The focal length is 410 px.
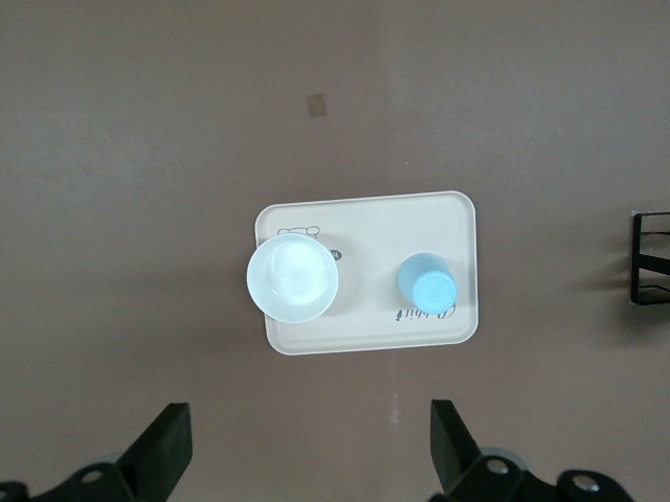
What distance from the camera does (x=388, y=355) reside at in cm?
59.9

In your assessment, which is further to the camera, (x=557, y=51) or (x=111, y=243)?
(x=111, y=243)

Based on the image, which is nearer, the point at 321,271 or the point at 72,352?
the point at 321,271

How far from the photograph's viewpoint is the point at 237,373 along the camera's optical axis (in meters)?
0.608

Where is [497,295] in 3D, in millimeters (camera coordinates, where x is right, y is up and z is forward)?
(229, -57, 582)

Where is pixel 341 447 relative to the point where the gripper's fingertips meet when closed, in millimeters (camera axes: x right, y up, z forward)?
(16, -234, 459)

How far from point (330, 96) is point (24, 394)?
2.105 ft

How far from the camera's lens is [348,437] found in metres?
0.620

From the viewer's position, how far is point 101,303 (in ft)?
1.953

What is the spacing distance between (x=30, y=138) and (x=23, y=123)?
21 millimetres

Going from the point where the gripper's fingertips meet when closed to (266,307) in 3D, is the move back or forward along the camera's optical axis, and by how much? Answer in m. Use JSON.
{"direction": "forward", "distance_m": 0.376}

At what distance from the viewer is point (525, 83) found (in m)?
0.536

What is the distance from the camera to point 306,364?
1.981 feet

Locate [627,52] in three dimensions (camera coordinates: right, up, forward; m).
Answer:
(0.379, 0.266, 0.527)

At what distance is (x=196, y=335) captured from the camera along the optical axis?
0.600m

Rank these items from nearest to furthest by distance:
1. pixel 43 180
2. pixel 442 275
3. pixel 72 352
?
pixel 442 275, pixel 43 180, pixel 72 352

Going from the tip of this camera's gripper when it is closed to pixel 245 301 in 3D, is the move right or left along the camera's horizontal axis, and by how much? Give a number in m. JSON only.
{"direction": "left", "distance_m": 0.125}

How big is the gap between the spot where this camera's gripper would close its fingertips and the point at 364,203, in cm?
42.5

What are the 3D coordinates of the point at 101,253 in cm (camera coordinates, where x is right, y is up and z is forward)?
(-34.4, 0.3, 58.4)

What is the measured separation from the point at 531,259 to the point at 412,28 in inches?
13.94

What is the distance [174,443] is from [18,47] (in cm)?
65.1

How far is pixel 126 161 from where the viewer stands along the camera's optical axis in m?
0.563

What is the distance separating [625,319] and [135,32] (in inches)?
31.18

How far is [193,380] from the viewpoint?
2.003 ft

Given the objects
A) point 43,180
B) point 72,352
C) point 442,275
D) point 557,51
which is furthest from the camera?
point 72,352

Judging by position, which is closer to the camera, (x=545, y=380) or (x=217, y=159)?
(x=217, y=159)

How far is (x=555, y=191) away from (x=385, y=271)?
259mm
